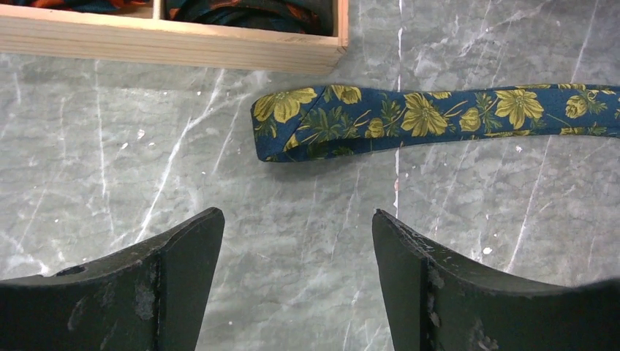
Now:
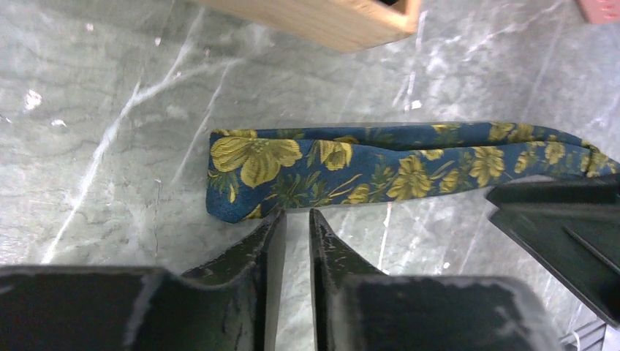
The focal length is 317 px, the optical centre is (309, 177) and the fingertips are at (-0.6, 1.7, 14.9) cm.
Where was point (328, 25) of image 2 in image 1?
[293, 58]
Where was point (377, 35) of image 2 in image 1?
[327, 55]
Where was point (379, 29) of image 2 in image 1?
[323, 50]
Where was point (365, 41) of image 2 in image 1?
[326, 61]
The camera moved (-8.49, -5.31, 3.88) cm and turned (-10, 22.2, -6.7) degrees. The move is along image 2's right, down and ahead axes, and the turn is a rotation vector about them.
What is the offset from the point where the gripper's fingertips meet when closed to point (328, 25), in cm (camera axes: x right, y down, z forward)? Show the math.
Same point in image 1: (293, 58)
Lens distortion: small
Without the rotation = (293, 58) rotated by (10, -22.2, 6.7) degrees = (174, -36)
Disparity in x = 174 − 328 = -154 px
Pixels from centre = 174 − 309 = -135 px
Depth = (focal length × move right − pixels from centre × move ahead) / disparity = (317 × (-8.49) − (-135) × 3.88) / (-154) = (-2691.33 − (-523.8)) / (-154) = -2167.53 / (-154) = 14.1 cm
Right of the camera = (x − centre x) × depth / focal length = (328 − 309) × 14.1 / 317 = 0.8 cm
Down from the camera = (y − centre y) × depth / focal length = (25 − 177) × 14.1 / 317 = -6.8 cm
Offset = (right, down, depth) − fingertips = (0.8, -6.8, 14.1) − (-0.6, 1.7, 14.9) = (1.4, -8.5, -0.8) cm
Between the fingers? no
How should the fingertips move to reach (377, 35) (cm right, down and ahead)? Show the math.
Same point in image 1: (327, 55)
Lens distortion: small
Without the rotation = (327, 55) rotated by (10, -22.2, 6.7) degrees = (216, -27)
Disparity in x = 216 − 377 = -161 px
Pixels from centre = 216 − 309 = -93 px
Depth = (focal length × move right − pixels from centre × move ahead) / disparity = (317 × (-8.49) − (-93) × 3.88) / (-161) = (-2691.33 − (-360.84)) / (-161) = -2330.49 / (-161) = 14.5 cm
Right of the camera = (x − centre x) × depth / focal length = (377 − 309) × 14.5 / 317 = 3.1 cm
Down from the camera = (y − centre y) × depth / focal length = (35 − 177) × 14.5 / 317 = -6.5 cm
Offset = (right, down, depth) − fingertips = (3.1, -6.5, 14.5) − (-0.6, 1.7, 14.9) = (3.7, -8.2, -0.4) cm
Between the fingers? no
